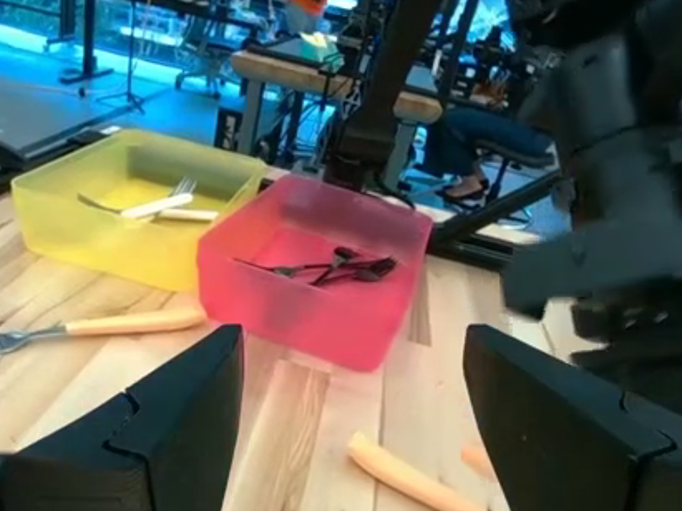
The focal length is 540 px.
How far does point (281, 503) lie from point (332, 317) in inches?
6.08

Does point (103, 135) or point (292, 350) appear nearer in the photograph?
point (292, 350)

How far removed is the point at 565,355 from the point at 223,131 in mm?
2373

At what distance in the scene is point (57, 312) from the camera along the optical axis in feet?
1.377

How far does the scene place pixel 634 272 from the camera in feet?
0.521

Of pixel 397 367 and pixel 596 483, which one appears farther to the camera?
pixel 397 367

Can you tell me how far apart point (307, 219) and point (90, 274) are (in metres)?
0.274

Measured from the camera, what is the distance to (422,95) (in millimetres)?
2030

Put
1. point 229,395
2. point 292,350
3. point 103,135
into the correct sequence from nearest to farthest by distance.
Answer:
point 229,395
point 292,350
point 103,135

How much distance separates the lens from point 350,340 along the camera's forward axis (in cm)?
43.8

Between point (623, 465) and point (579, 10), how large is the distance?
0.241 meters

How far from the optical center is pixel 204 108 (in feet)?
12.847

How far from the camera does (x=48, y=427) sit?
322 mm

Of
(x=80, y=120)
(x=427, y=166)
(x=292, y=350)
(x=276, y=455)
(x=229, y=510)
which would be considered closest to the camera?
(x=229, y=510)

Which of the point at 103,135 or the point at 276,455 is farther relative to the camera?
the point at 103,135

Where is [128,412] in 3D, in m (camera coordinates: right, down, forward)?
(-0.027, 0.020, 0.067)

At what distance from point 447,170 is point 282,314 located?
2370 mm

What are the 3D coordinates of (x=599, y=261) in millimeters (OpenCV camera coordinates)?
(76, 2, 164)

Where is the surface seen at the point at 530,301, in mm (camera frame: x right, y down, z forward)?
(59, 14, 174)

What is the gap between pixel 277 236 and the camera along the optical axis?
63.9 cm

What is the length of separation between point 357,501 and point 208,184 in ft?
1.535

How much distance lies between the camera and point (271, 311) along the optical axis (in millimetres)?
445

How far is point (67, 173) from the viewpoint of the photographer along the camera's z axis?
54.7cm
